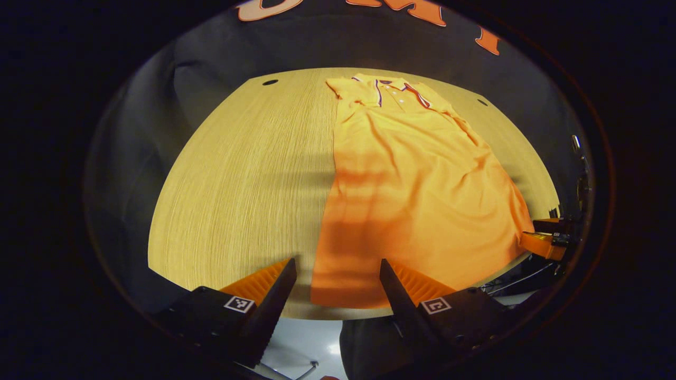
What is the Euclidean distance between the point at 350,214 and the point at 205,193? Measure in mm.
Best guess: 225 millimetres.
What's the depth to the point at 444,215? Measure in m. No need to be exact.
Approximately 0.18 metres.
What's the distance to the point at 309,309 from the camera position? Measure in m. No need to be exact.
Around 0.14 metres.
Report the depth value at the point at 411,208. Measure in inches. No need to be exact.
The point at 411,208 sits about 7 inches away.
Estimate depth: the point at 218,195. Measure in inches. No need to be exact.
Approximately 8 inches.
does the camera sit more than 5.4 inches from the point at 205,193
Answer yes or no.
yes
